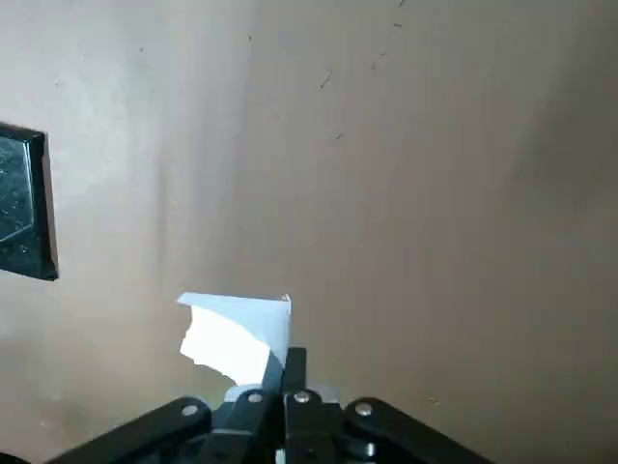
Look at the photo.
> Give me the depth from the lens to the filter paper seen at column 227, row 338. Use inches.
6.4 in
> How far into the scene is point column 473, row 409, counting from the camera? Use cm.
55.0 cm
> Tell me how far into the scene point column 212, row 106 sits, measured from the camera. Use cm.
39.9 cm
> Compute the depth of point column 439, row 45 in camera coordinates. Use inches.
13.9 in
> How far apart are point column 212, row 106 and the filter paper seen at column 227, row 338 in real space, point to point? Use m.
0.307 m
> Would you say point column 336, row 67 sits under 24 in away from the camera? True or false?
true
